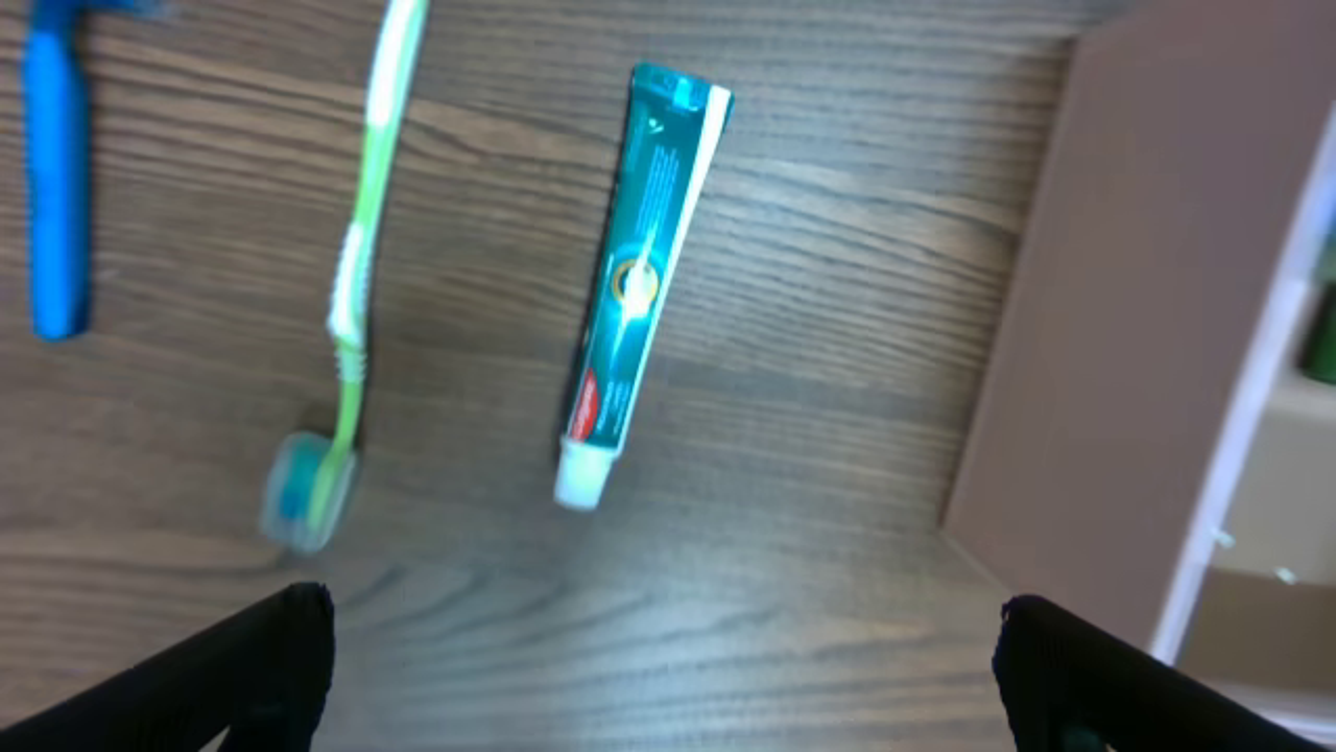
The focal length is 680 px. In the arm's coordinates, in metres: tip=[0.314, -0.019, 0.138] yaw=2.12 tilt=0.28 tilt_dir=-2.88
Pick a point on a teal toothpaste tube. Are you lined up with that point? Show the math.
Teal toothpaste tube: at (679, 103)
Going straight down, the gripper lands at: (634, 406)
Gap right in the image ≈ 0.015 m
Gap up in the image ≈ 0.097 m
Image right, in the arm's axes = (cos(yaw), sin(yaw)) = (cos(2.12), sin(2.12)) = (-0.522, 0.853)
Image up, in the arm's axes = (-sin(yaw), cos(yaw)) = (-0.853, -0.522)
Move = gap right × image right + gap up × image up = 0.015 × (-0.522, 0.853) + 0.097 × (-0.853, -0.522) = (-0.091, -0.038) m
Goal = tip + move = (0.314, -0.019) + (-0.091, -0.038) = (0.223, -0.057) m
Distance to move = √((-0.091)² + (-0.038)²) = 0.099 m
Lined up (within 0.02 m)? 0.099 ≥ 0.02, so no
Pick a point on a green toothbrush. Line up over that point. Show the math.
Green toothbrush: at (314, 471)
Going straight down, the gripper lands at: (634, 406)
Gap right in the image ≈ -0.107 m
Gap up in the image ≈ -0.024 m
Image right, in the arm's axes = (cos(yaw), sin(yaw)) = (cos(2.12), sin(2.12)) = (-0.522, 0.853)
Image up, in the arm's axes = (-sin(yaw), cos(yaw)) = (-0.853, -0.522)
Move = gap right × image right + gap up × image up = -0.107 × (-0.522, 0.853) + (-0.024) × (-0.853, -0.522) = (0.076, -0.079) m
Goal = tip + move = (0.314, -0.019) + (0.076, -0.079) = (0.390, -0.098) m
Distance to move = √(0.076² + (-0.079)²) = 0.110 m
Lined up before the move (within 0.02 m)? 0.110 ≥ 0.02, so no
